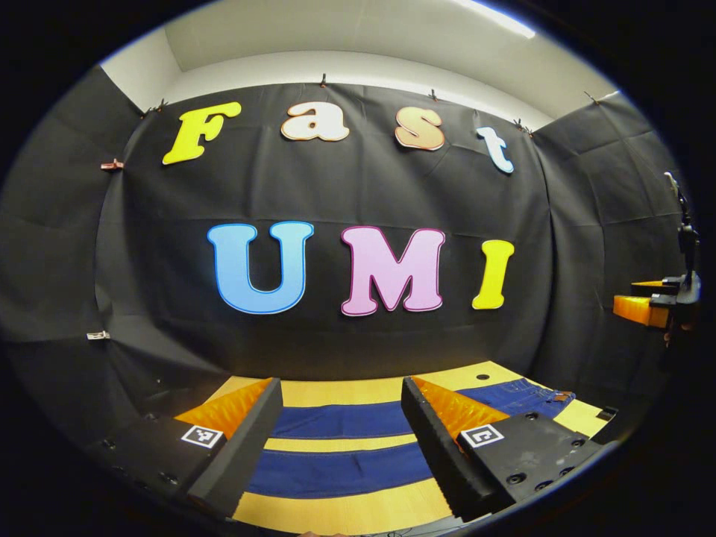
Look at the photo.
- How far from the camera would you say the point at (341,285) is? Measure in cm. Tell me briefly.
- From the lens, the point at (341,285) is about 72.2 cm away.
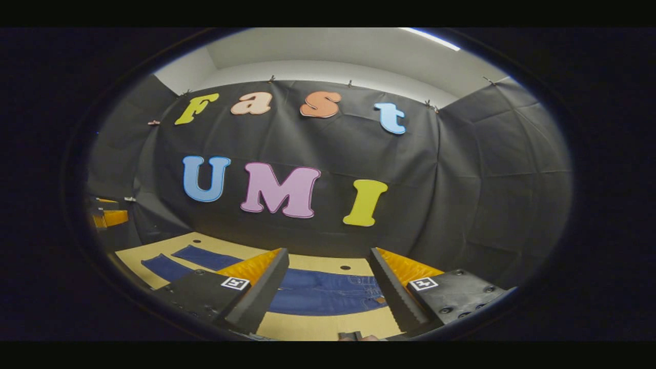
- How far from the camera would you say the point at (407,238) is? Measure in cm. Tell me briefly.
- From the lens, the point at (407,238) is about 81.4 cm away.
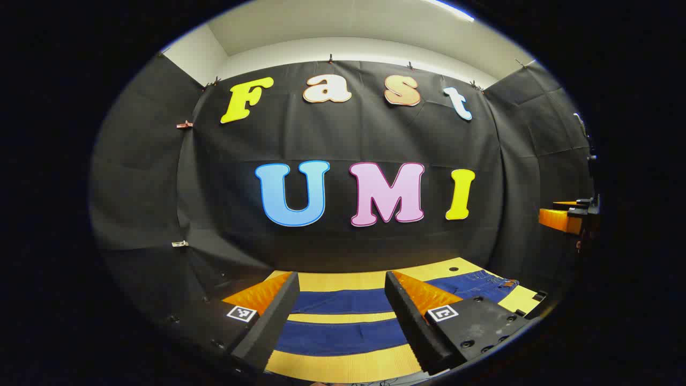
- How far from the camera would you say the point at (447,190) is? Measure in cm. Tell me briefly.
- From the lens, the point at (447,190) is about 76.0 cm away.
